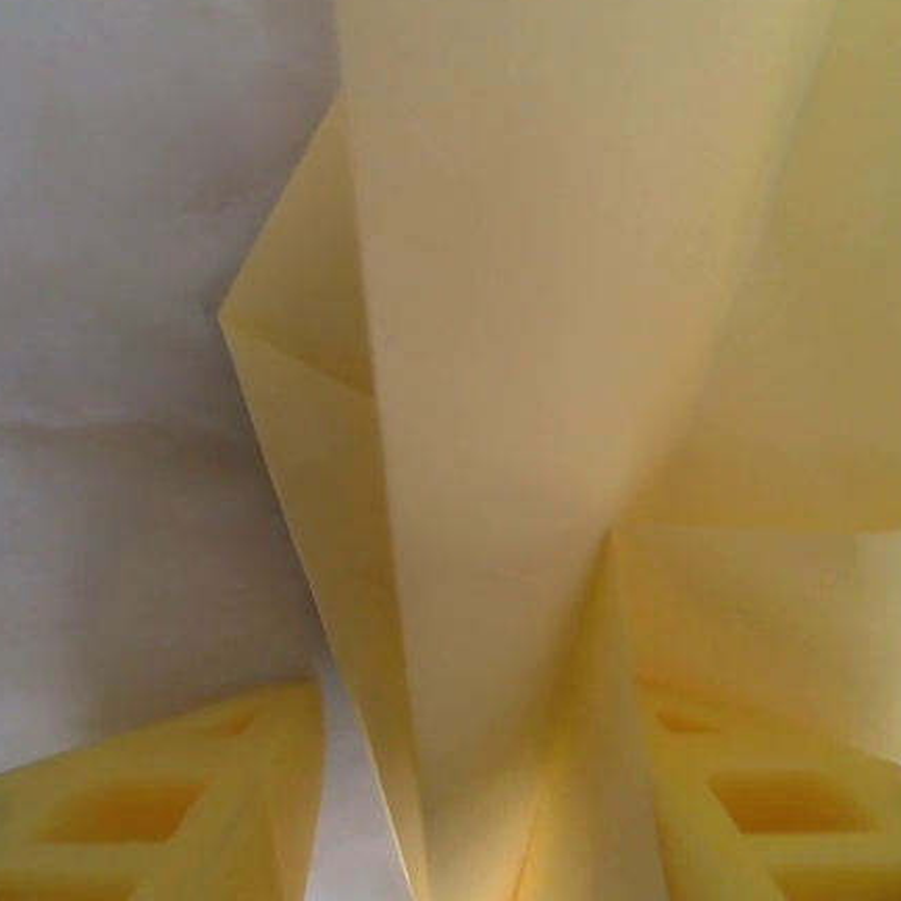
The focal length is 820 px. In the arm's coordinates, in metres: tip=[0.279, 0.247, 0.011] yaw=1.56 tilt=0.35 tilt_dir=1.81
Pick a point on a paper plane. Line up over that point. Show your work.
Paper plane: pixel (621, 319)
Going straight down, the gripper lands at: (459, 719)
Gap right in the picture ≈ 0.020 m
Gap up in the picture ≈ 0.044 m
Picture right, in the arm's axes = (cos(yaw), sin(yaw)) = (cos(1.56), sin(1.56)) = (0.011, 1.000)
Picture up, in the arm's axes = (-sin(yaw), cos(yaw)) = (-1.000, 0.011)
Move = gap right * picture right + gap up * picture up = 0.020 * (0.011, 1.000) + 0.044 * (-1.000, 0.011) = (-0.044, 0.020) m
Target = tip + move = (0.279, 0.247) + (-0.044, 0.020) = (0.235, 0.267) m
Length of the move = sqrt((-0.044)^2 + 0.020^2) = 0.048 m
Lined up to begin with (within 0.02 m)? 0.048 >= 0.02, so no
